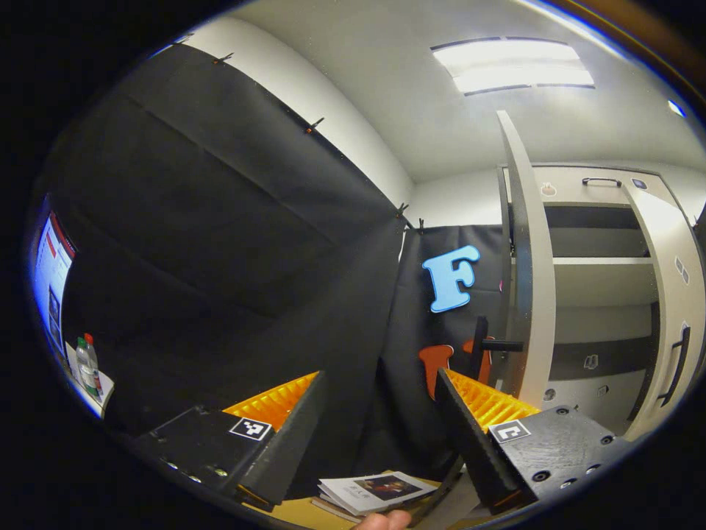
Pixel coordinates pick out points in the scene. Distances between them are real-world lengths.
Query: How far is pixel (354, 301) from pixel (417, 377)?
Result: approx. 15.7 in
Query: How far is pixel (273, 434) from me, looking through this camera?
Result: approx. 2.7 in
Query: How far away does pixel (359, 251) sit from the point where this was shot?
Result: approx. 35.6 in
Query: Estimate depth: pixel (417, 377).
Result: approx. 30.3 in
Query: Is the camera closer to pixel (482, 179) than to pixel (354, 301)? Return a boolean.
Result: false
